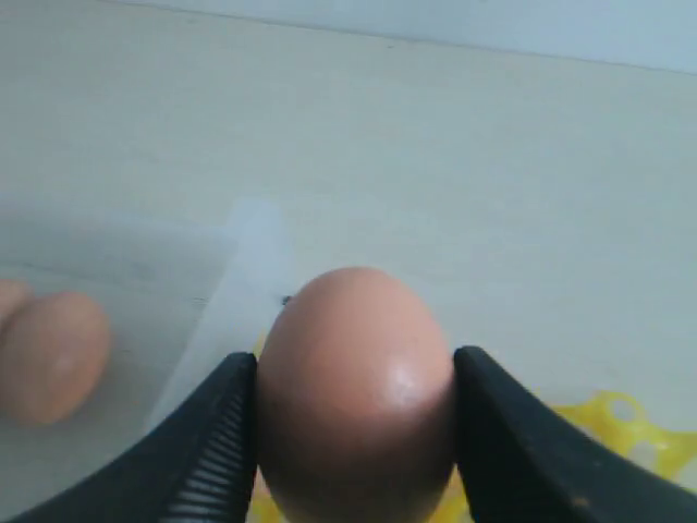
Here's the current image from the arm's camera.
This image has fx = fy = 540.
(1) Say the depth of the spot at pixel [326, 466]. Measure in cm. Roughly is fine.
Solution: approx. 9 cm
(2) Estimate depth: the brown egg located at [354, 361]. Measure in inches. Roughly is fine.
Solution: approx. 4 in
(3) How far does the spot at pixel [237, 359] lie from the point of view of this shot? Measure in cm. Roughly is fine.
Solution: approx. 11 cm
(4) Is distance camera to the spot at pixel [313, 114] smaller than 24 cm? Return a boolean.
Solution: false
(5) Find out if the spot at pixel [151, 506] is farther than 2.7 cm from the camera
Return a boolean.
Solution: true
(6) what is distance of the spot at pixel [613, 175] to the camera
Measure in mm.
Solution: approx. 322 mm
